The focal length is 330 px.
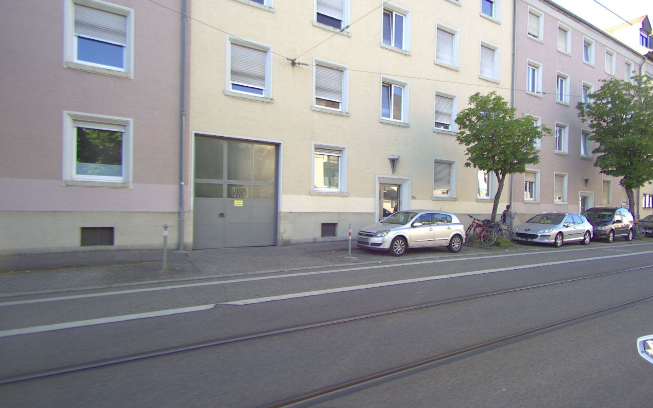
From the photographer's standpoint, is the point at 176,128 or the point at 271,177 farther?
the point at 271,177

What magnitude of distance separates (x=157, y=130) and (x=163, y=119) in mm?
355

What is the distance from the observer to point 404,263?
9.09 metres

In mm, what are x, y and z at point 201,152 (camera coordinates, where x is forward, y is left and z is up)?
(11268, 4306, 1758)

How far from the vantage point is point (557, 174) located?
2251 centimetres

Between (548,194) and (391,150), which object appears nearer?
(391,150)

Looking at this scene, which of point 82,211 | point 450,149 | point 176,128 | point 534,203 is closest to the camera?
point 82,211

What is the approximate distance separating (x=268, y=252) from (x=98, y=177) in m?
5.38

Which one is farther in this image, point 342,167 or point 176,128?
point 342,167

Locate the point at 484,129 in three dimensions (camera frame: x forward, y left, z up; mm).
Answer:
(12606, -5863, 2775)

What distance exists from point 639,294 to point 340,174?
971cm

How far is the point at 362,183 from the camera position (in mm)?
14230

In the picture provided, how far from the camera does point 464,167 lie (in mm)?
17527

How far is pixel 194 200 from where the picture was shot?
11192 millimetres

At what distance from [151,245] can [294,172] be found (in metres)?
5.30

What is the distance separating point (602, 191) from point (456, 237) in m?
21.5

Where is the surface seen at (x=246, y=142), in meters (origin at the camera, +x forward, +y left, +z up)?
(12.03, 2.98, 2.22)

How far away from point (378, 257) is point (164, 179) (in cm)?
703

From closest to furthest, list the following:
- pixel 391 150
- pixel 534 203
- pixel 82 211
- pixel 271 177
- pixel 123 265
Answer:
1. pixel 123 265
2. pixel 82 211
3. pixel 271 177
4. pixel 391 150
5. pixel 534 203

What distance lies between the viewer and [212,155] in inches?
450

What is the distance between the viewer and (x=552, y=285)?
21.8 feet

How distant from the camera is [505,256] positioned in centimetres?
1048

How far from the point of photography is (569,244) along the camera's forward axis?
15062mm
